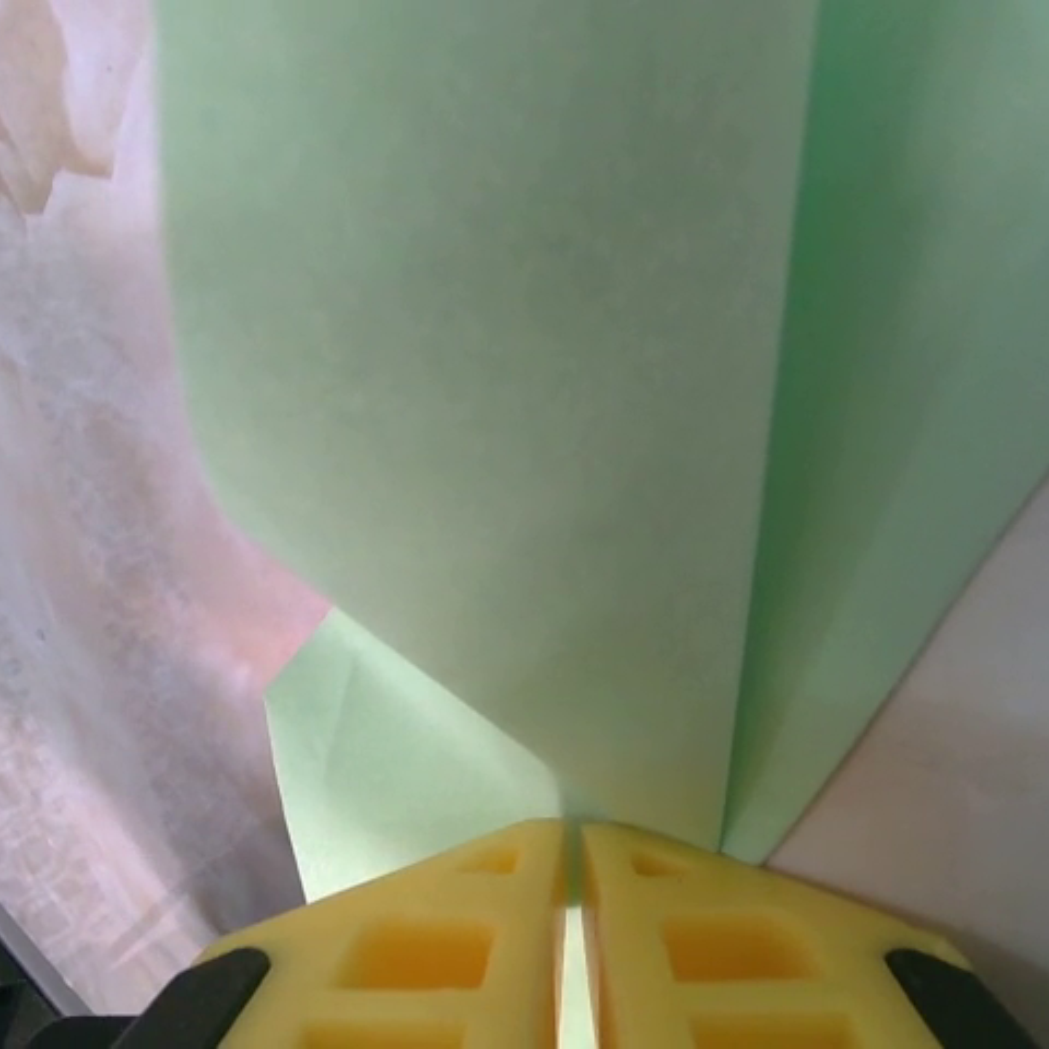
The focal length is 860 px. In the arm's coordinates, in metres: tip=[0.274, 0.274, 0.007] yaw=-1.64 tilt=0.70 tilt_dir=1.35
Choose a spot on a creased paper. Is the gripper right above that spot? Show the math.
Creased paper: pixel (514, 394)
Spot straight below the gripper: (583, 858)
Error right in the picture ≈ -0.007 m
Error up in the picture ≈ 0.051 m
Picture right, in the arm's axes = (cos(yaw), sin(yaw)) = (cos(-1.64), sin(-1.64)) = (-0.069, -0.998)
Picture up, in the arm's axes = (-sin(yaw), cos(yaw)) = (0.998, -0.069)
Move = error right × picture right + error up × picture up = -0.007 × (-0.069, -0.998) + 0.051 × (0.998, -0.069) = (0.051, 0.003) m
Goal = tip + move = (0.274, 0.274) + (0.051, 0.003) = (0.325, 0.277) m
Length of the move = √(0.051² + 0.003²) = 0.051 m
Lined up (within 0.02 m)? 0.051 ≥ 0.02, so no
